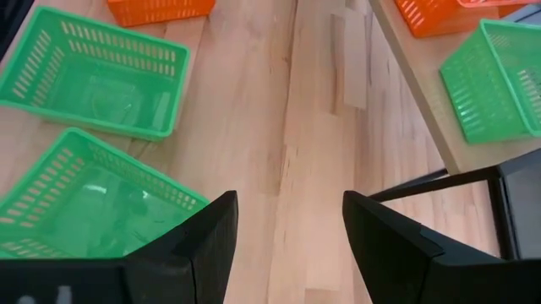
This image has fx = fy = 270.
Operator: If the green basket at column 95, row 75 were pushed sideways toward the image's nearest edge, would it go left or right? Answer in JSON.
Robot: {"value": "left"}
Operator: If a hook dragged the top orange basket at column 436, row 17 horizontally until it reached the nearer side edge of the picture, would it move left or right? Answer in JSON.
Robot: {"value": "right"}
